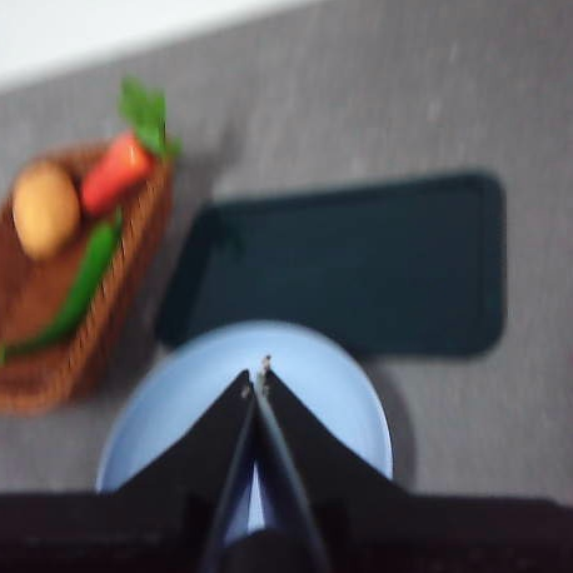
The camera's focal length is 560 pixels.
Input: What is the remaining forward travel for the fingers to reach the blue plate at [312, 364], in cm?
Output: 23 cm from the fingertips.
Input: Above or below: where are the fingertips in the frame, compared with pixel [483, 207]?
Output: The fingertips appear below pixel [483, 207] in the frame.
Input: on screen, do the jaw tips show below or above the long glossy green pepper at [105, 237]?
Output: The jaw tips appear below the long glossy green pepper at [105, 237] in the frame.
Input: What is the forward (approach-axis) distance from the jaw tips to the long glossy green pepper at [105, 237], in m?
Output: The long glossy green pepper at [105, 237]: 0.41 m.
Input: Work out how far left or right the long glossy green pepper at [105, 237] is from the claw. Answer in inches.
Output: Roughly 6 in left.
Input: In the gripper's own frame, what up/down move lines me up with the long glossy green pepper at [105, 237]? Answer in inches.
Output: You'd move 3 in down.
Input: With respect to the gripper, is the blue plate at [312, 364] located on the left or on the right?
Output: My answer: right.
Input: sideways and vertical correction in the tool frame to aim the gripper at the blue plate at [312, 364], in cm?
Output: The gripper should go 4 cm right and 12 cm down.
